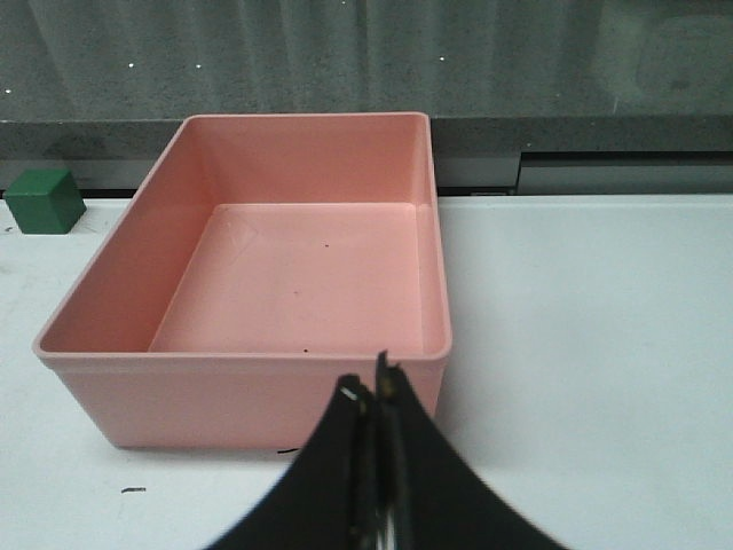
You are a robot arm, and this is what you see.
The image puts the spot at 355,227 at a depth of 22.6 in.
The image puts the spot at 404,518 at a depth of 2.7 in.
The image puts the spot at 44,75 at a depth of 26.9 in.
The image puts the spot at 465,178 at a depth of 24.2 in.
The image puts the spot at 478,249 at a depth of 21.3 in.
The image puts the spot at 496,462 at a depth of 14.4 in.
